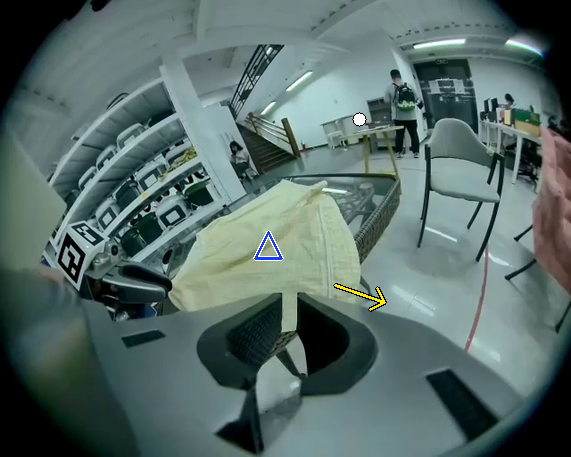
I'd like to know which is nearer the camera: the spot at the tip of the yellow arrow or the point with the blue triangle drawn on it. the point with the blue triangle drawn on it
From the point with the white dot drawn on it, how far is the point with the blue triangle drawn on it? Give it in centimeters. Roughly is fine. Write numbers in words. four hundred eighteen centimetres
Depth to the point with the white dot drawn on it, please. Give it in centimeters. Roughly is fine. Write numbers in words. two hundred sixty-six centimetres
